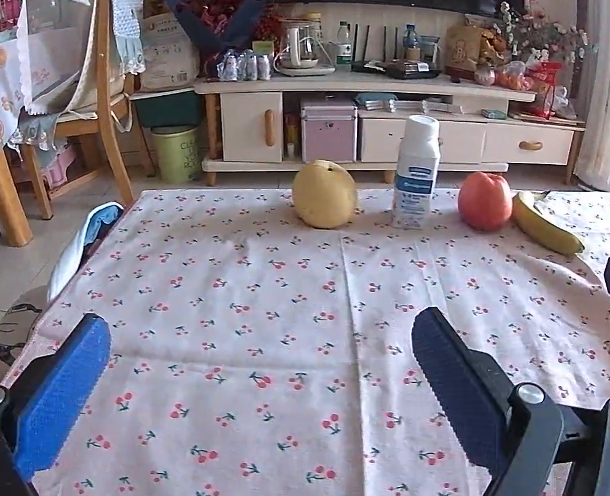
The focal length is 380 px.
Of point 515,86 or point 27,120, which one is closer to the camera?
point 27,120

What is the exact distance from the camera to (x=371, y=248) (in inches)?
17.04

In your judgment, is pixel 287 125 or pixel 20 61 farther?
pixel 287 125

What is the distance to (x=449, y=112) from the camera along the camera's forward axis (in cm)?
142.6

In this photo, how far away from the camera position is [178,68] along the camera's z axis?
4.574 feet

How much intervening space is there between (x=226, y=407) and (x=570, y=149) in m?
1.925

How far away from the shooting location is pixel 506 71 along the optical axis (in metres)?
1.357

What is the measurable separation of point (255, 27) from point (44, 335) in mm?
1460

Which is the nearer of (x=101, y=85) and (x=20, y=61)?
(x=20, y=61)

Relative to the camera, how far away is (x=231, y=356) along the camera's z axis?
301 mm

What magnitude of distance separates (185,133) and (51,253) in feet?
2.423

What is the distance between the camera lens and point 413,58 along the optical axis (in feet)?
4.855

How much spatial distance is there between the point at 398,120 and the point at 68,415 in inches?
59.03

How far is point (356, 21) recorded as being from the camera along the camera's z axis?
145.8 cm

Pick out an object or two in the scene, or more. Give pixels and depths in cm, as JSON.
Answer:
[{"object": "white plastic bottle", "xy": [415, 173], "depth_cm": 42.4}, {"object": "cherry-print table", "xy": [266, 361], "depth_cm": 29.9}]

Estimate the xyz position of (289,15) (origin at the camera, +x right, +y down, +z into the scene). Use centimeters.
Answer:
(-4.6, -99.9, 140.4)

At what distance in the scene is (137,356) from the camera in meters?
0.292

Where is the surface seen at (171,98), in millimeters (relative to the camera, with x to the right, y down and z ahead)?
(-552, -622, 1409)
